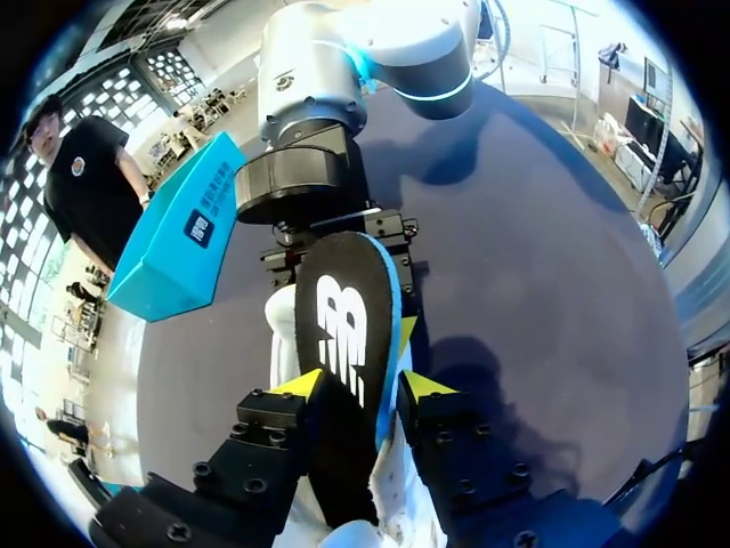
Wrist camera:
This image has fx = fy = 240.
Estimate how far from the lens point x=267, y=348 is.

It's about 26.0 cm away.

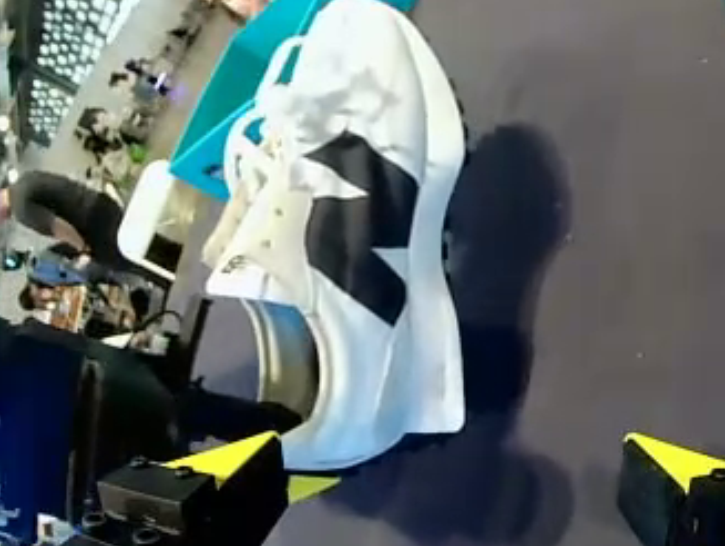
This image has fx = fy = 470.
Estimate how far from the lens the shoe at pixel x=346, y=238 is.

It's about 22.4 cm away.

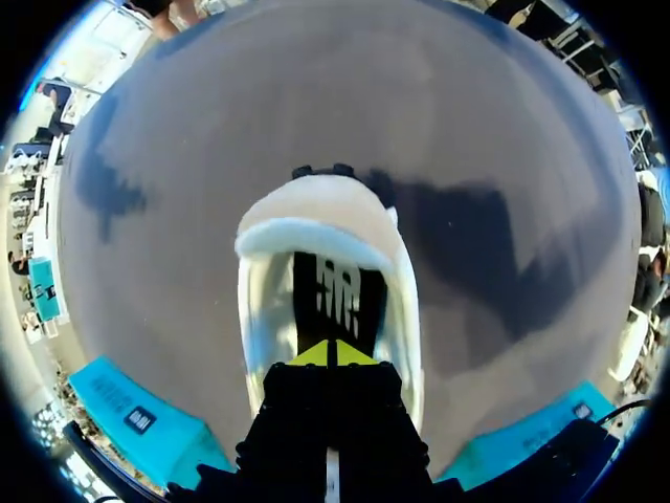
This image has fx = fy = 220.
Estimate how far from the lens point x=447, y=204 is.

It's about 15.8 cm away.

